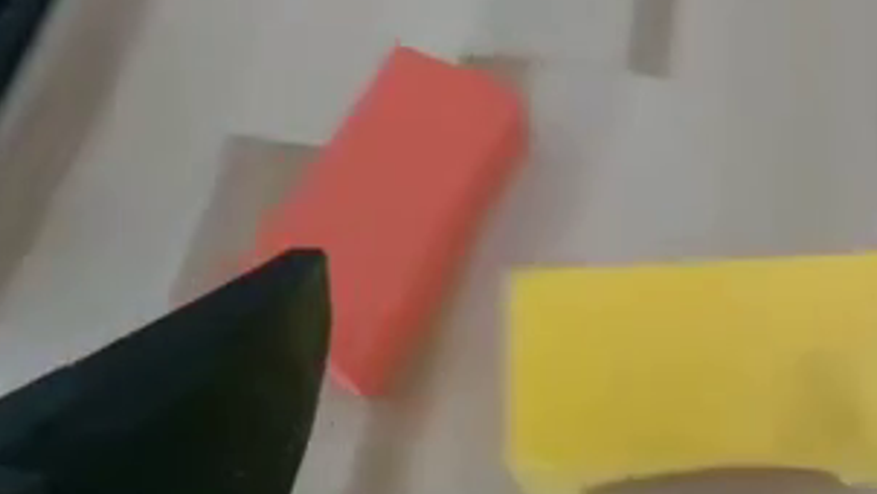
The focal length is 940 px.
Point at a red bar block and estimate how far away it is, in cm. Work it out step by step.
Location: (402, 184)
Endpoints: (312, 167), (461, 257)
Size in pixels = √((461 - 312)² + (257 - 167)²) = 174 px
Real size ≈ 3.2 cm
Distance from the camera = focal length · real size / size in pixels = 940 · 3.2 / 174 = 17.3 cm
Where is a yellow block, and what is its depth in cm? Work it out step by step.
Location: (704, 364)
Endpoints: (718, 263), (727, 466)
Size in pixels = √((727 - 718)² + (466 - 263)²) = 203 px
Real size ≈ 2.9 cm
Distance from the camera = focal length · real size / size in pixels = 940 · 2.9 / 203 = 13.4 cm
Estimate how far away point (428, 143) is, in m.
0.172
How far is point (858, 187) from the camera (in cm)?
17.9
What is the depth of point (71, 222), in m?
0.187
